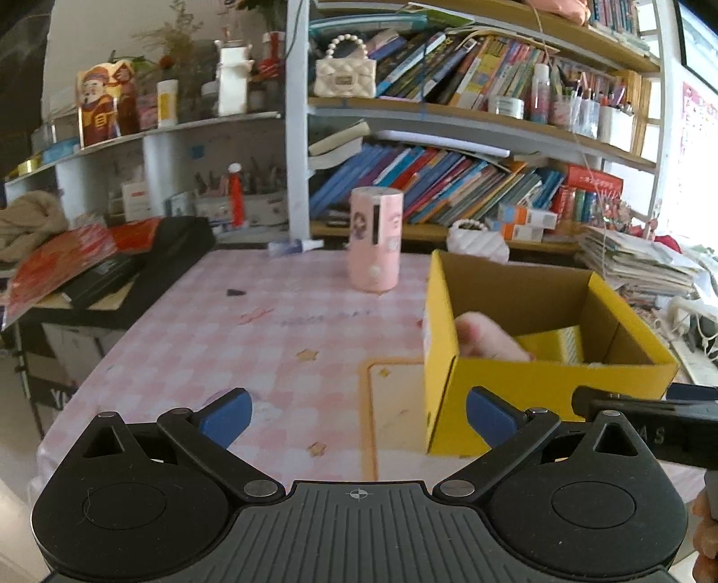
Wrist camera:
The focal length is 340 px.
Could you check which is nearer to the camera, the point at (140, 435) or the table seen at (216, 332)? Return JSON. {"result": "point at (140, 435)"}
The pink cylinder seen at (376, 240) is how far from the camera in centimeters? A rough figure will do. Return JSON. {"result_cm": 50}
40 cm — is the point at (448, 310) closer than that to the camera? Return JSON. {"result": true}
